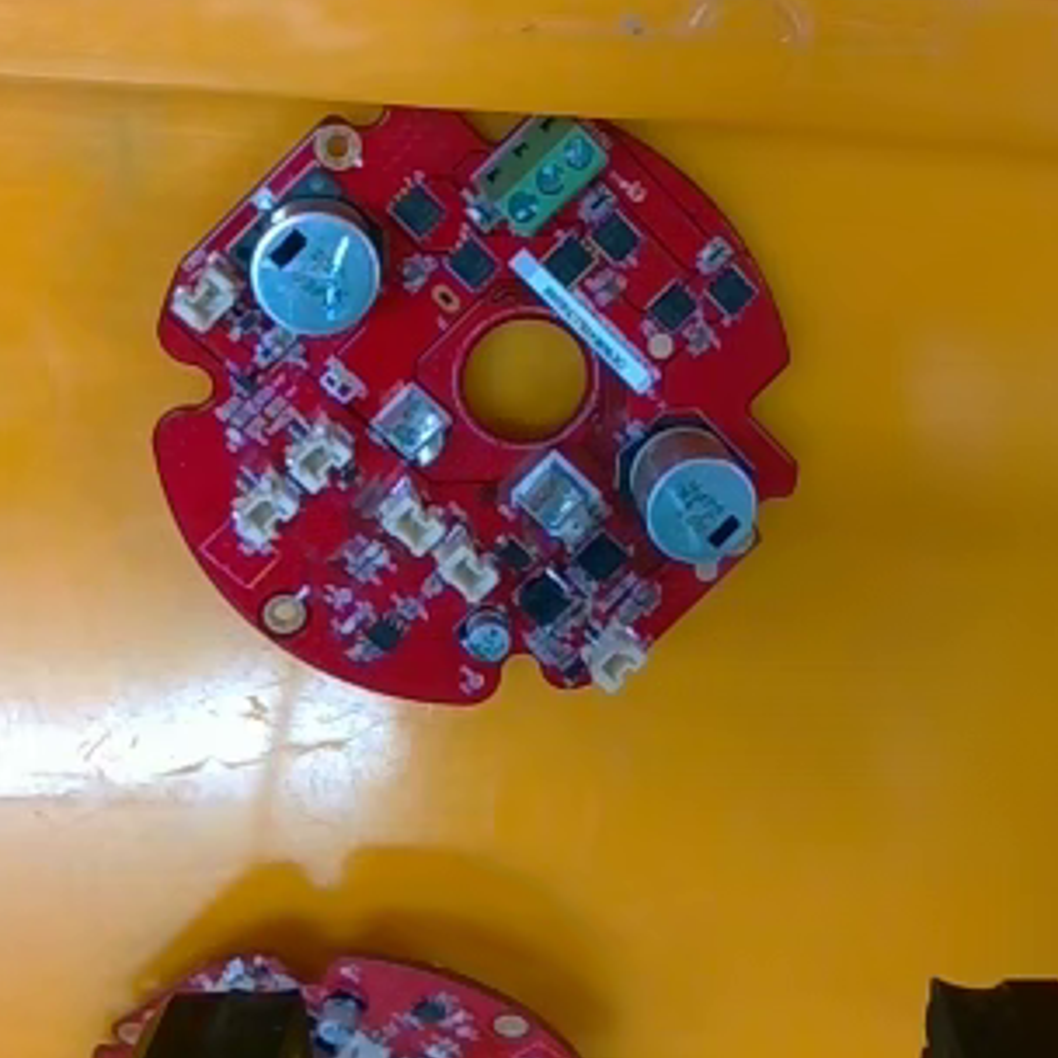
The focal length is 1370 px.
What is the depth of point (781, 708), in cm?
23.9
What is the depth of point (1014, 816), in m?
0.255
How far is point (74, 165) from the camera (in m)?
0.189
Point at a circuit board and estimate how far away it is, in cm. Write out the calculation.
Location: (339, 468)
Endpoints: (476, 130), (476, 701)
Apparent size = 701 - 130 = 571 px
Actual size ≈ 8.7 cm
Depth = focal length · actual size / apparent size = 1370 · 8.7 / 571 = 20.9 cm
